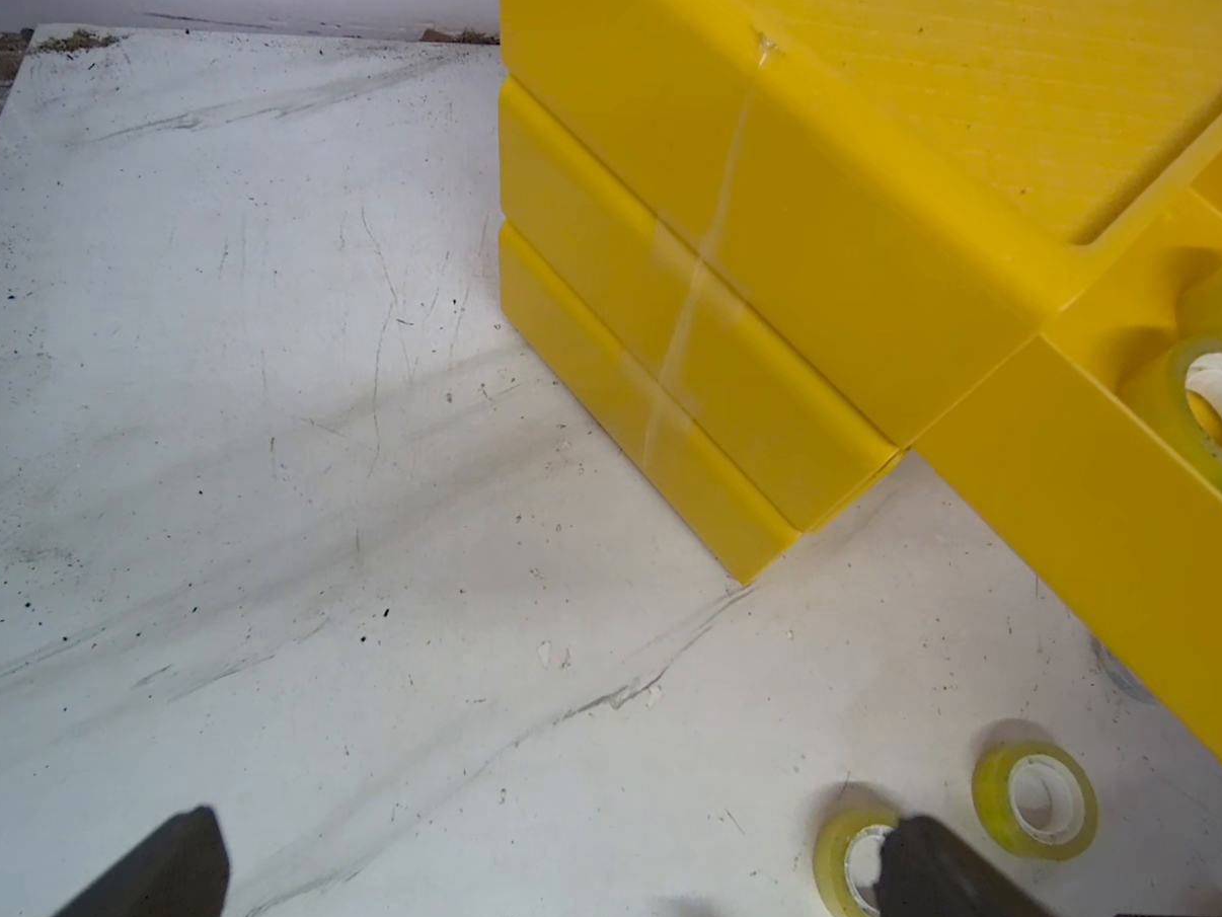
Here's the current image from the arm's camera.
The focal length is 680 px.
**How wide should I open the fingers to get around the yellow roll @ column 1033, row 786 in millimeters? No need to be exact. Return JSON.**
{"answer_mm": 52}

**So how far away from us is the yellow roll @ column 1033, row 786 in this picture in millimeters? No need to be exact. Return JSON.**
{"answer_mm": 324}

